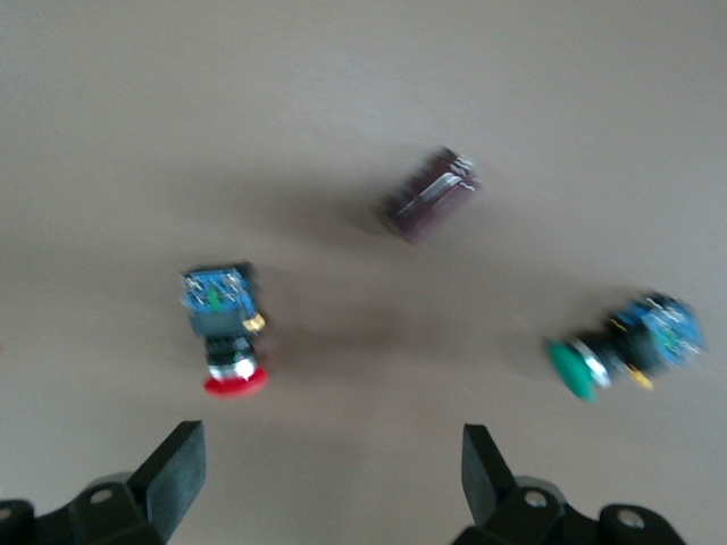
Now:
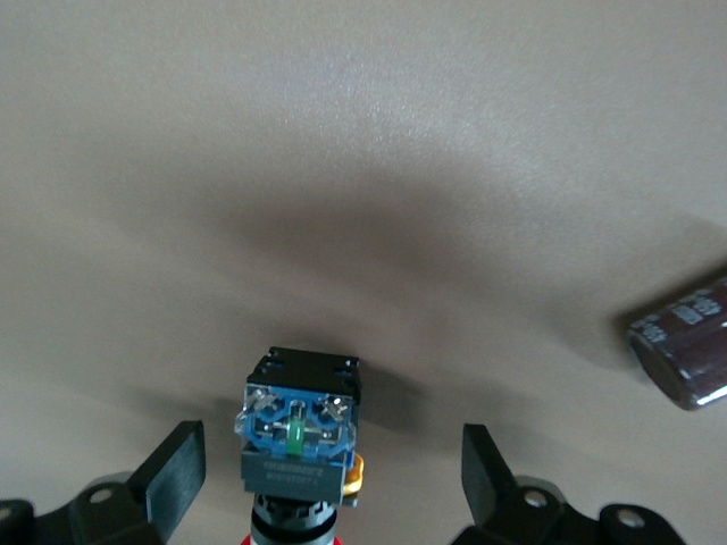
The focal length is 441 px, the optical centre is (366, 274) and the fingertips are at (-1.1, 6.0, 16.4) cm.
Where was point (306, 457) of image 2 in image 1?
[222, 311]
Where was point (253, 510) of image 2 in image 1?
[206, 352]
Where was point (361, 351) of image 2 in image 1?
[249, 257]
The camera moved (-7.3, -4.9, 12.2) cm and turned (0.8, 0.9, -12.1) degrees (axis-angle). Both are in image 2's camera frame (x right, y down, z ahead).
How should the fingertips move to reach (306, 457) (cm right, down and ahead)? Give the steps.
Same point in image 1: (222, 311)
Lens distortion: small
With the camera's turn undone = (222, 311) rotated by (-0.8, -0.9, 12.1) degrees = (209, 285)
Disparity in y = 285 − 457 = -172 px
Pixels from centre = 285 − 274 = 11 px
Depth = (focal length × move down − pixels from centre × move ahead) / disparity = (441 × (-4.9) − 11 × 12.2) / (-172) = (-2160.9 − 134.2) / (-172) = -2295.1 / (-172) = 13.3 cm
Right of the camera = (x − centre x) × depth / focal length = (306 − 366) × 13.3 / 441 = -1.8 cm
Down from the camera = (y − centre y) × depth / focal length = (457 − 274) × 13.3 / 441 = 5.5 cm
Offset = (right, down, depth) − fingertips = (-1.8, 5.5, 13.3) − (-1.1, 6.0, 16.4) = (-0.7, -0.5, -3.1) cm
Between the fingers? maybe
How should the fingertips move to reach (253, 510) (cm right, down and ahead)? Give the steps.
Same point in image 1: (206, 352)
Lens distortion: small
With the camera's turn undone = (206, 352) rotated by (-0.8, -0.9, 12.1) degrees = (184, 322)
Disparity in y = 322 − 510 = -188 px
Pixels from centre = 322 − 274 = 48 px
Depth = (focal length × move down − pixels from centre × move ahead) / disparity = (441 × (-4.9) − 48 × 12.2) / (-188) = (-2160.9 − 585.6) / (-188) = -2746.5 / (-188) = 14.6 cm
Right of the camera = (x − centre x) × depth / focal length = (253 − 366) × 14.6 / 441 = -3.7 cm
Down from the camera = (y − centre y) × depth / focal length = (510 − 274) × 14.6 / 441 = 7.8 cm
Offset = (right, down, depth) − fingertips = (-3.7, 7.8, 14.6) − (-1.1, 6.0, 16.4) = (-2.6, 1.8, -1.8) cm
Between the fingers? maybe
